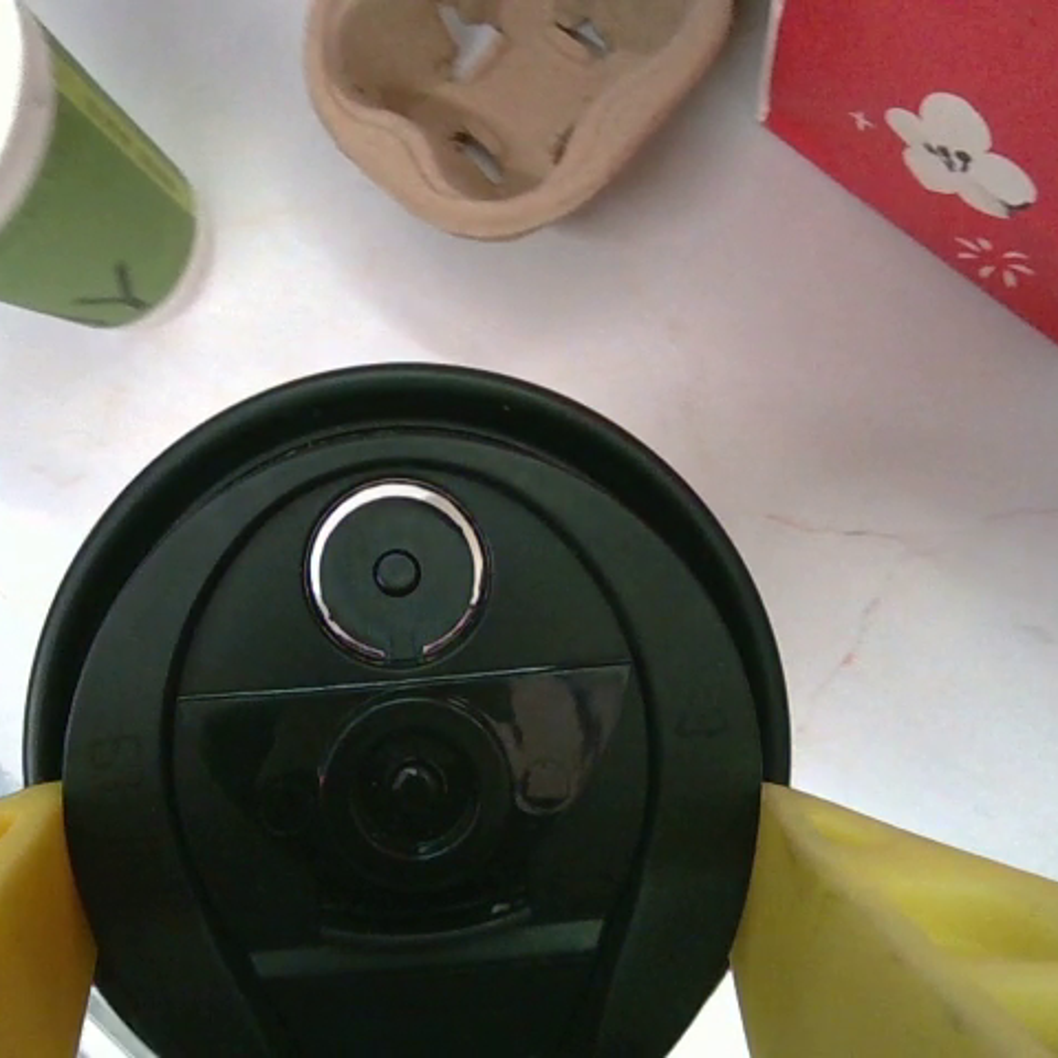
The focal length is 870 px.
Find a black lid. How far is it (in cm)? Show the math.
Position in the image: (404, 664)
Edges: (29, 710), (785, 710)
Size in the image = 785 - 29 = 756 px
True size ≈ 8.2 cm
Depth = focal length * true size / size in the image = 870 * 8.2 / 756 = 9.4 cm
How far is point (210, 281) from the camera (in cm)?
30.8
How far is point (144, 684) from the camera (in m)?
0.086
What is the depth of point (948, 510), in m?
0.230
